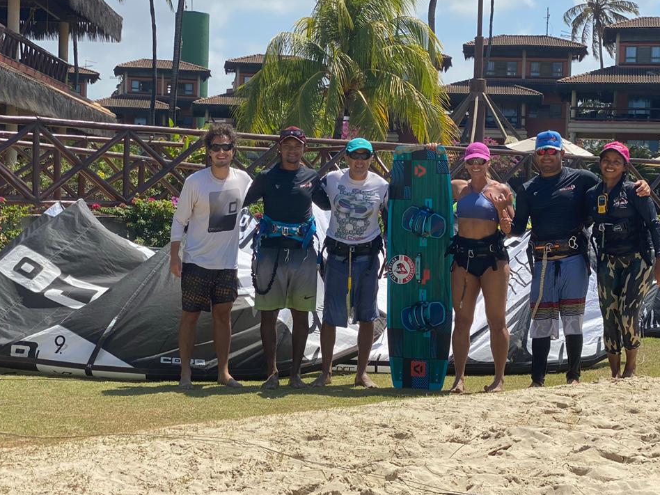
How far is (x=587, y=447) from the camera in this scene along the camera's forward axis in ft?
15.3

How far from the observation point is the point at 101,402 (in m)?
5.98

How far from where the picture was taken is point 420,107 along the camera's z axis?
68.2 feet

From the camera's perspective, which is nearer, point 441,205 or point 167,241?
point 441,205

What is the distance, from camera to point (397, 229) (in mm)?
6827

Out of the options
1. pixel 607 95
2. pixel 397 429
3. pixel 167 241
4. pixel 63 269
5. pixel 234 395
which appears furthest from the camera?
pixel 607 95

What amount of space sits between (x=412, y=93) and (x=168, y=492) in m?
17.5

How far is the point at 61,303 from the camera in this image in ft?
25.4

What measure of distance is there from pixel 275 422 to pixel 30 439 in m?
1.20

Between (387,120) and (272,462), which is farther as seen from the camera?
(387,120)

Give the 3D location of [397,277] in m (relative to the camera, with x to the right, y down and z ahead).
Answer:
(0.46, 0.20, 6.83)

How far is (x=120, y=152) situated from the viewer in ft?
51.2

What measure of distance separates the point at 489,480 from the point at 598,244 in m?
2.74

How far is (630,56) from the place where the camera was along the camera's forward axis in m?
57.5

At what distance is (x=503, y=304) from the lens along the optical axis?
6.46m

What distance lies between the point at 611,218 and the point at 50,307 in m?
4.22

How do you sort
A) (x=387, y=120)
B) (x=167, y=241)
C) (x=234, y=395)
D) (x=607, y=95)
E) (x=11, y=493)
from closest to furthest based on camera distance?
(x=11, y=493) < (x=234, y=395) < (x=167, y=241) < (x=387, y=120) < (x=607, y=95)

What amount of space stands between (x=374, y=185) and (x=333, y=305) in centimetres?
84

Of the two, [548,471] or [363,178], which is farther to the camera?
[363,178]

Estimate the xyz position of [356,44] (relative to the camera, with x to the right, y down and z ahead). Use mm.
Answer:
(568, -4312, 21057)

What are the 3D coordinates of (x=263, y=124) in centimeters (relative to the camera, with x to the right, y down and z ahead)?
(-142, -262, 2125)

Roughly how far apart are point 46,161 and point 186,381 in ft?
30.3

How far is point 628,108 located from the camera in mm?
51145
